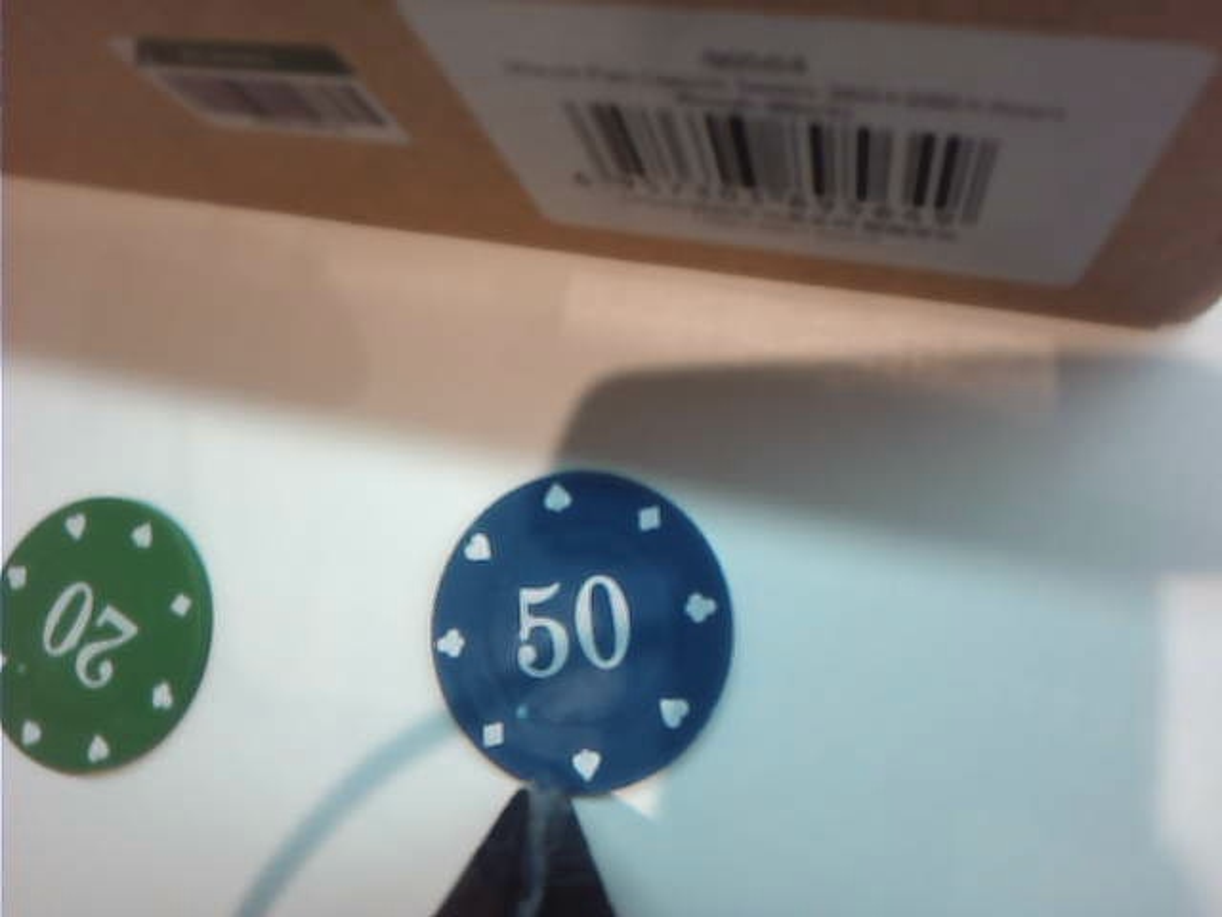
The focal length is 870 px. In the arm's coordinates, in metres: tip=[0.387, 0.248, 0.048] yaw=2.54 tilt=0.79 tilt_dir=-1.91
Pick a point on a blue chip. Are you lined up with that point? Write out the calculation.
Blue chip: pixel (583, 631)
Where the gripper would land if it went straight down: (568, 780)
Error right in the picture: about 0.002 m
Error up in the picture: about 0.017 m
Picture right, in the arm's axes = (cos(yaw), sin(yaw)) = (cos(2.54), sin(2.54)) = (-0.824, 0.566)
Picture up, in the arm's axes = (-sin(yaw), cos(yaw)) = (-0.566, -0.824)
Move = error right * picture right + error up * picture up = 0.002 * (-0.824, 0.566) + 0.017 * (-0.566, -0.824) = (-0.011, -0.013) m
Goal = tip + move = (0.387, 0.248) + (-0.011, -0.013) = (0.376, 0.235) m
Distance to move = sqrt((-0.011)^2 + (-0.013)^2) = 0.017 m
Lined up (within 0.02 m)? 0.017 < 0.02, so yes
